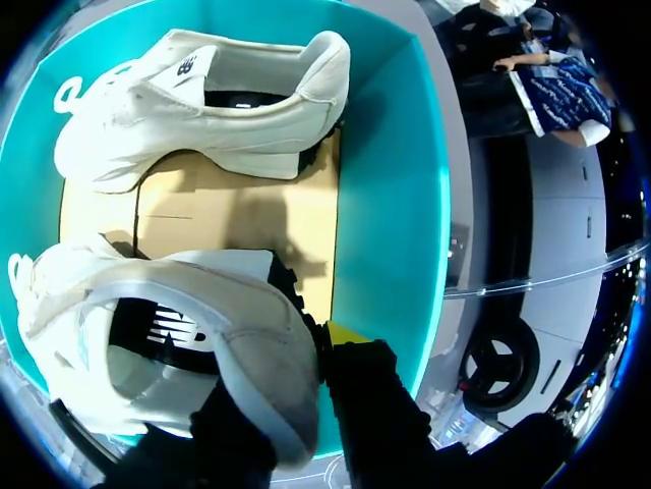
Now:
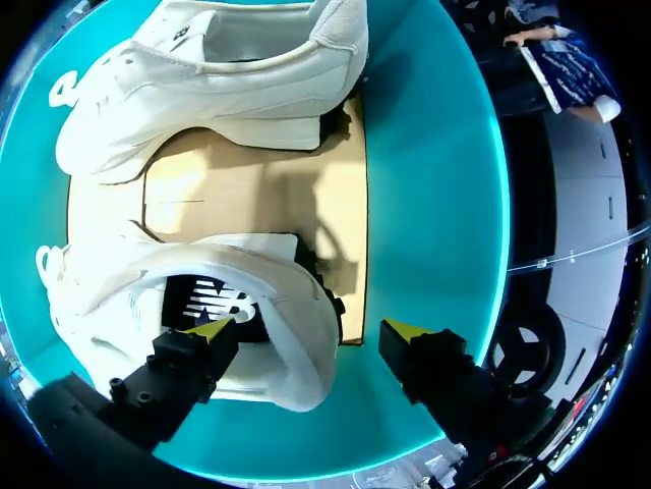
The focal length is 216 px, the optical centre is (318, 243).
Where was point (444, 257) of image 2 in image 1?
[393, 282]
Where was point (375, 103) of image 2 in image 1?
[352, 137]
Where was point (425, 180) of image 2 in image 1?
[384, 216]
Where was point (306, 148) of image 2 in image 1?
[286, 177]
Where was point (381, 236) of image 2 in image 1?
[346, 258]
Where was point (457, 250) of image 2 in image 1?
[403, 277]
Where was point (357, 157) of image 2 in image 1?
[331, 185]
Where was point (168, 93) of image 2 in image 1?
[169, 127]
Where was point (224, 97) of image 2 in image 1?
[217, 135]
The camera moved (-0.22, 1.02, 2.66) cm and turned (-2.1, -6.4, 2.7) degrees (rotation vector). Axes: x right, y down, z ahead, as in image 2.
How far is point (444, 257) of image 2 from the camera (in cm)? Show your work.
Match in image 1: (393, 282)
Lens distortion: too large to triangulate
Depth by eye ≈ 10.0 cm
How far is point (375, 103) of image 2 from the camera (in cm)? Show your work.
Match in image 1: (352, 137)
Lens distortion: too large to triangulate
Depth by eye ≈ 15.7 cm
